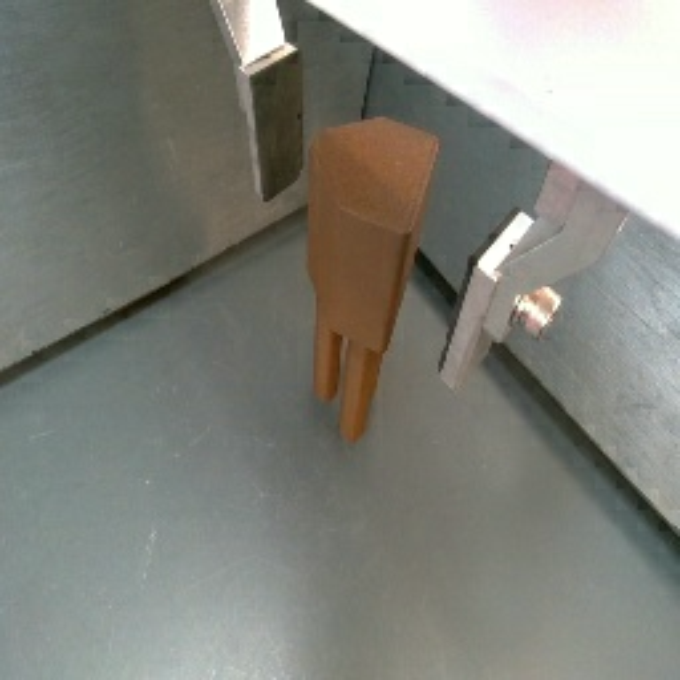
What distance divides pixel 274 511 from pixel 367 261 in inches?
3.79

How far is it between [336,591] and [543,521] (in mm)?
94

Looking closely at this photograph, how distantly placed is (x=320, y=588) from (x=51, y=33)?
217mm

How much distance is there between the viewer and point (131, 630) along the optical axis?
0.494ft

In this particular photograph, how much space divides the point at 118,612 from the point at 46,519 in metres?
0.04

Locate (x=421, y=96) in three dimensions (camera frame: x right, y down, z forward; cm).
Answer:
(5.4, -11.2, 25.1)

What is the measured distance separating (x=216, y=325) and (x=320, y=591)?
0.370 ft

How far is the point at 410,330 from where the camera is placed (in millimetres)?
227

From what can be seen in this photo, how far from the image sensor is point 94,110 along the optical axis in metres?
0.20

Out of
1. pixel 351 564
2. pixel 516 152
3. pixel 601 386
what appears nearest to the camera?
pixel 351 564

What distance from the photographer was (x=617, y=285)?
188mm

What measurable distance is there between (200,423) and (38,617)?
0.256 ft

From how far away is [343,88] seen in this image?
0.26 meters

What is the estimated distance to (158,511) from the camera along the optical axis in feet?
0.56

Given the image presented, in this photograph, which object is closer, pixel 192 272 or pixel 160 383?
pixel 160 383

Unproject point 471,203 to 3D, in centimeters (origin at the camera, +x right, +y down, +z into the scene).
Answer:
(7.6, -5.7, 22.7)

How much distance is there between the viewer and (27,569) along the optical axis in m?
0.16

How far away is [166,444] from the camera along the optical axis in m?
0.18

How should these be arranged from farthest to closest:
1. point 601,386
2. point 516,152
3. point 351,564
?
point 516,152 → point 601,386 → point 351,564

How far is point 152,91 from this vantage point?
0.682 ft

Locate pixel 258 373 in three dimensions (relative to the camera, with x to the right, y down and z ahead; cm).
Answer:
(-3.6, 1.1, 20.7)
